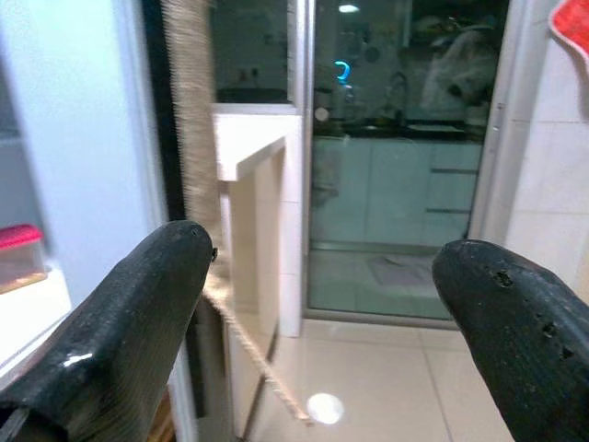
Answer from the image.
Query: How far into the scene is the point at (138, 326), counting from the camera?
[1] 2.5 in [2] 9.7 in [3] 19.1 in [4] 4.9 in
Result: 1
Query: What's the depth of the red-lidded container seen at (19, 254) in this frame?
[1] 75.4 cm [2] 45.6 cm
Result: 2
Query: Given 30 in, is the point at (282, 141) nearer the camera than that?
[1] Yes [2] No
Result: 2
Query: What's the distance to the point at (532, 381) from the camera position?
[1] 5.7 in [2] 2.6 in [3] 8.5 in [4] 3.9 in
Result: 2
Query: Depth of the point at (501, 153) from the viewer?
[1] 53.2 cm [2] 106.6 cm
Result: 2
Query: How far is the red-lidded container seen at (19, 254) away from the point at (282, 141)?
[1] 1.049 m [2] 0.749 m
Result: 2
